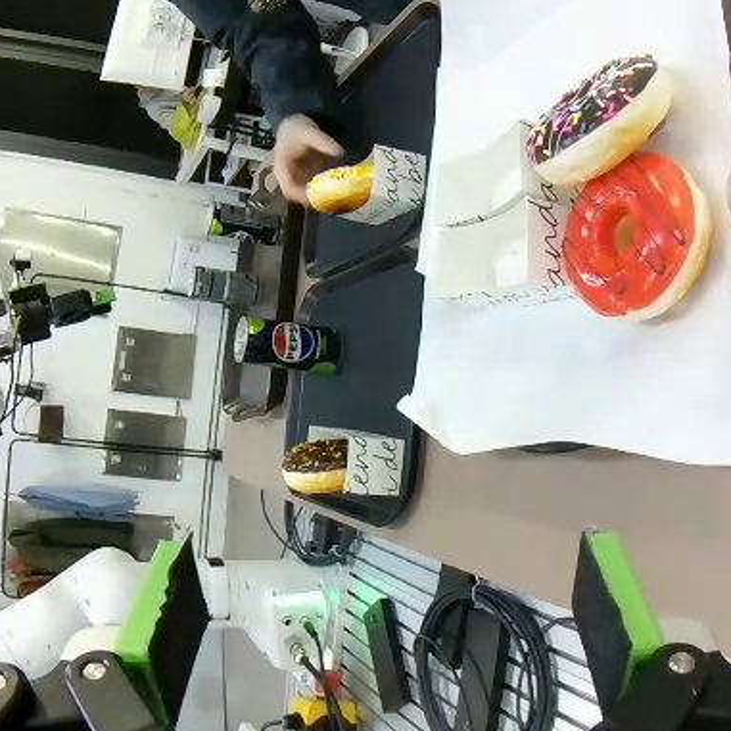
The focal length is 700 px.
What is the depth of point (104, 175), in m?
3.52
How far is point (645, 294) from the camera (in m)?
0.34
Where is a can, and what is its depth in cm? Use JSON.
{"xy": [300, 346], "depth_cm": 76.4}
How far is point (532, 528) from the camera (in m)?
0.45
